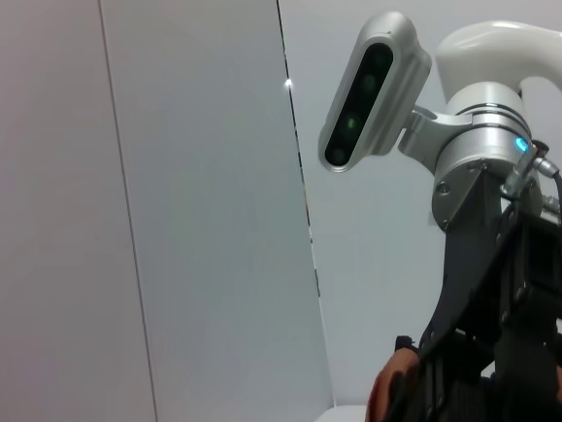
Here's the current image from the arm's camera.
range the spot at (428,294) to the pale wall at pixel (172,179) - 43.1 cm.
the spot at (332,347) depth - 92.3 cm.
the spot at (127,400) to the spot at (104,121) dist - 25.9 cm.
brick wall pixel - Not in view.
